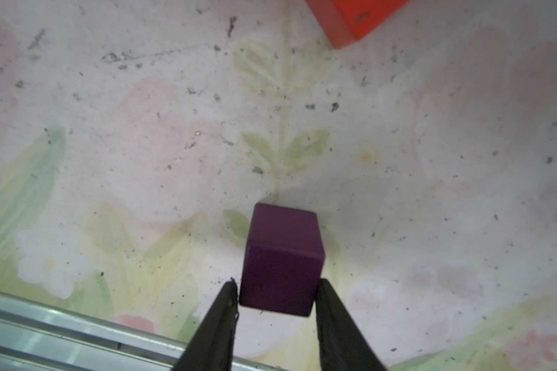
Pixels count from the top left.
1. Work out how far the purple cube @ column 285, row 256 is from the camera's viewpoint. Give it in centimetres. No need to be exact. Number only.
9
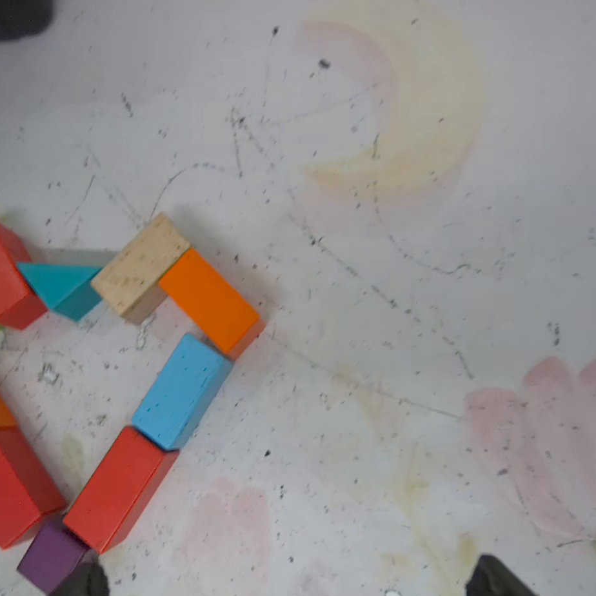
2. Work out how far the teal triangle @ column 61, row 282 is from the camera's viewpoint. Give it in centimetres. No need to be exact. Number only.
26
